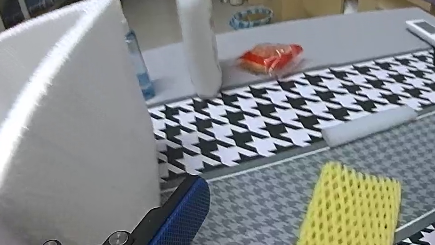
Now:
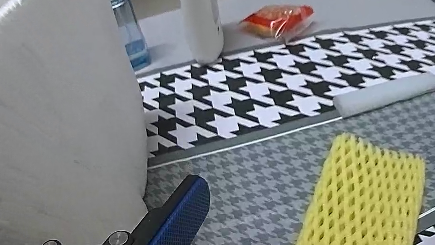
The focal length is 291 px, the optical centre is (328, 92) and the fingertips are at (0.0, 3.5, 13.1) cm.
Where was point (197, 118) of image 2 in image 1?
[201, 148]
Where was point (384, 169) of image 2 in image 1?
[366, 191]
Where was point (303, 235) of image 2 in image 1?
out of view
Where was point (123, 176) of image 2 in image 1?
[142, 198]
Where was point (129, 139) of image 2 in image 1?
[143, 164]
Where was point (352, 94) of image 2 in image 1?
[338, 127]
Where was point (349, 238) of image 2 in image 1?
out of view
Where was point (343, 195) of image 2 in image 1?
[331, 212]
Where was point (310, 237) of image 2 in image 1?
out of view
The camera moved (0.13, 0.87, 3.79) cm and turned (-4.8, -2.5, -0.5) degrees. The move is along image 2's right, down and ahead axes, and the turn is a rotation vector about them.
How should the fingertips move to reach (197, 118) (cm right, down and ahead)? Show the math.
Same point in image 1: (201, 148)
Lens distortion: noticeable, but triangulation still works here
Corrected for the turn = (201, 148) rotated by (4.8, 2.5, 0.5) degrees = (217, 121)
Shift in x = 217 − 197 = 20 px
Pixels from centre = 217 − 328 = -111 px
Depth = (focal length × move right − pixels from centre × move ahead) ÷ shift = (291 × 0.13 − (-111) × 3.79) ÷ 20 = (37.83 − (-420.69)) ÷ 20 = 458.52 ÷ 20 = 22.9 cm
Right of the camera ≈ -11.2 cm
Down from the camera ≈ 2.3 cm
From the fingertips = (right, down, depth) − fingertips = (-11.2, 2.3, 22.9) − (0.0, 3.5, 13.1) = (-11.2, -1.2, 9.8) cm
Would closing now pinch that exact spot? no
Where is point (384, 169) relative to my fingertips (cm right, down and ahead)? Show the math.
Same point in image 1: (366, 191)
Lens distortion: small
Corrected for the turn = (366, 191) rotated by (4.8, 2.5, 0.5) degrees = (377, 165)
Shift in x = 377 − 384 = -7 px, too small to triangulate
Depth ≈ 18.9 cm
Right of the camera ≈ 3.8 cm
Down from the camera ≈ 5.2 cm
From the fingertips = (right, down, depth) − fingertips = (3.8, 5.2, 18.9) − (0.0, 3.5, 13.1) = (3.8, 1.7, 5.8) cm
Would closing now pinch that exact spot? no
